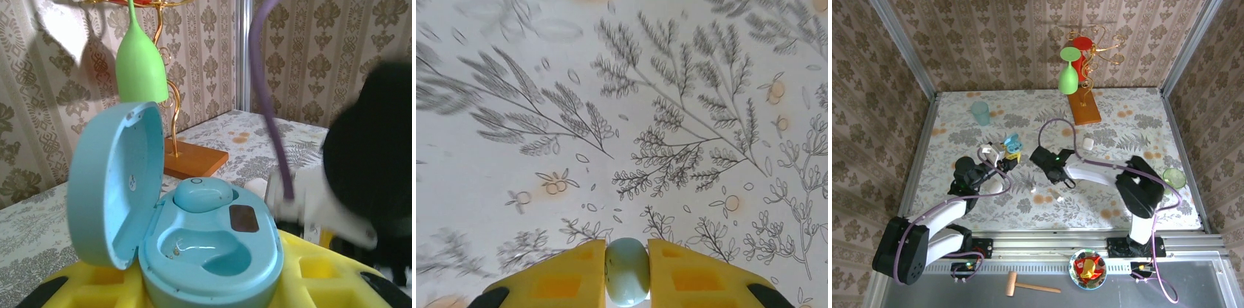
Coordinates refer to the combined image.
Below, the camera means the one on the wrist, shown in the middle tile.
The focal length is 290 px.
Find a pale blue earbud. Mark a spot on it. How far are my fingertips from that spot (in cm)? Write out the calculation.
Where the fingertips would meet: pixel (627, 254), depth ≈ 9.3 cm
Pale blue earbud: pixel (627, 272), depth ≈ 8.2 cm
Ahead = object depth - fingertip depth = 8.2 - 9.3 = -1.1 cm
Right of the fingertips ≈ 0.0 cm
Down from the fingertips ≈ 0.1 cm
Distance = sqrt(ahead^2 + right^2 + down^2) = sqrt((-1.1)^2 + 0.0^2 + 0.1^2) = 1.1 cm
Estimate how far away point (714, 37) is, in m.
0.15
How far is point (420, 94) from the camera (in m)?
0.11
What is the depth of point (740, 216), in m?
0.16
